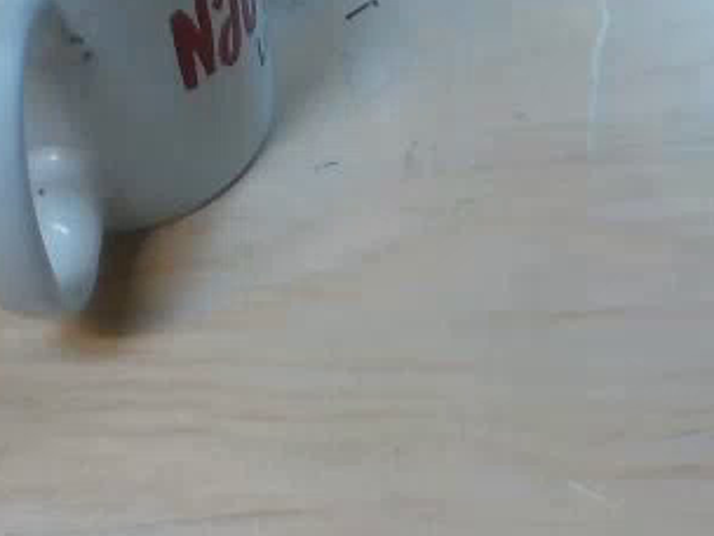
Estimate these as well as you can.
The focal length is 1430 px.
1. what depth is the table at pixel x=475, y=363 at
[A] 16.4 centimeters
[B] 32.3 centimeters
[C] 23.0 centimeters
[B] 32.3 centimeters
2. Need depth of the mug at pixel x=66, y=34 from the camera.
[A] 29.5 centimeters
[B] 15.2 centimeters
[A] 29.5 centimeters
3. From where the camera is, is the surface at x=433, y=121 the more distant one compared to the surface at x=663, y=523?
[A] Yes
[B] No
[A] Yes
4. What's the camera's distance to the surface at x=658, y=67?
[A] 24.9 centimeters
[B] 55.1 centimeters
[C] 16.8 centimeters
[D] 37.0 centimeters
[D] 37.0 centimeters
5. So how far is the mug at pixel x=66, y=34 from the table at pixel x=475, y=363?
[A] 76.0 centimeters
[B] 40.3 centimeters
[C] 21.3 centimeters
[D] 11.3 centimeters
[D] 11.3 centimeters
